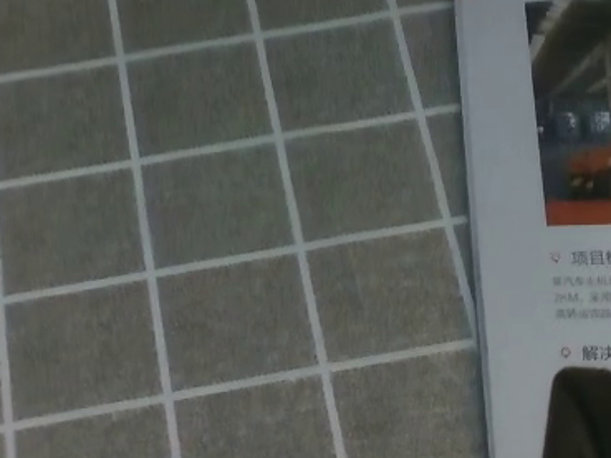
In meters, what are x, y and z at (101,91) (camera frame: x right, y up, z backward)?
(-0.077, 0.052, -0.373)

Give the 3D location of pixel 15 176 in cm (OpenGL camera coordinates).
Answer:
(-10.6, 1.9, -35.9)

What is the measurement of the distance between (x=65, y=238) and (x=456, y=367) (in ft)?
0.464

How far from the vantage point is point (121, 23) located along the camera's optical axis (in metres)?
0.384

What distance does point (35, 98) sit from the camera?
0.371 m

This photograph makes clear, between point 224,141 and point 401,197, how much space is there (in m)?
0.068

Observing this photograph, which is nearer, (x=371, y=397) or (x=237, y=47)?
(x=371, y=397)

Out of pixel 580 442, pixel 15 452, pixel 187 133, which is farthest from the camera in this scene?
pixel 187 133

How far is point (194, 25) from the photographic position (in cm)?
38.5

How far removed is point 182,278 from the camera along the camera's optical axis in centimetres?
34.6

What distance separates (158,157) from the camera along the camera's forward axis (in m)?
0.363

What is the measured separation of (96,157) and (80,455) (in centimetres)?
10.7

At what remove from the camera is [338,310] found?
1.127 ft

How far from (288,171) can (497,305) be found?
86 mm

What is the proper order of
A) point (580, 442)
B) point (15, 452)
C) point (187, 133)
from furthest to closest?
point (187, 133)
point (15, 452)
point (580, 442)

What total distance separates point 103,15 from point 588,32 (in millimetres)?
186

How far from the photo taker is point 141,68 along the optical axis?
377 mm

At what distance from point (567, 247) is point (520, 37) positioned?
0.086 meters

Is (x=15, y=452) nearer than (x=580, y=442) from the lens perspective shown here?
No

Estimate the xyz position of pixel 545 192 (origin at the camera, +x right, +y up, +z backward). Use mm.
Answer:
(85, 13, -362)

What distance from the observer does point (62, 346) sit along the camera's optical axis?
0.335 meters

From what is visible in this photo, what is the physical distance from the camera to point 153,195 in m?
0.357
